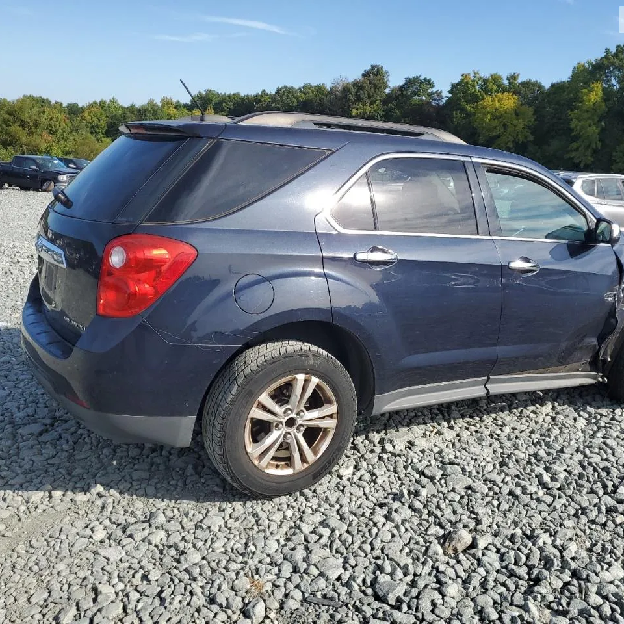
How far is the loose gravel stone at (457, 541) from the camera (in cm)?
306.2
